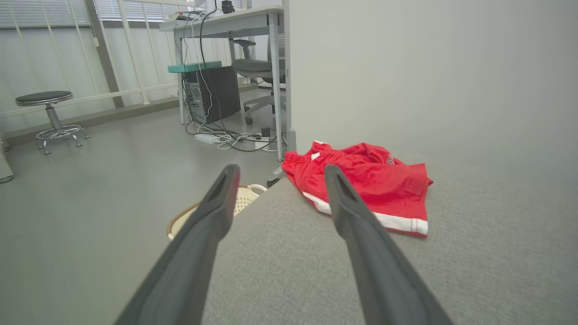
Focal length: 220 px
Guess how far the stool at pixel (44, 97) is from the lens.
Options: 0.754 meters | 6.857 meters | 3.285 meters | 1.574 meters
1.574 meters
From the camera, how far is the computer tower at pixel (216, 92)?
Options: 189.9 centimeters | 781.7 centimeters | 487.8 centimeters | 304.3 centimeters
189.9 centimeters
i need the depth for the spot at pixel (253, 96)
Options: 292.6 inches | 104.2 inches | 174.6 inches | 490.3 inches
104.2 inches
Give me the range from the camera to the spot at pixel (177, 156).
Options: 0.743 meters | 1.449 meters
1.449 meters
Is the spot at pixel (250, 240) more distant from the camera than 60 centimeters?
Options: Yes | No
No
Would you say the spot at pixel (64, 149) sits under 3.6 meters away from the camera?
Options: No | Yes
Yes
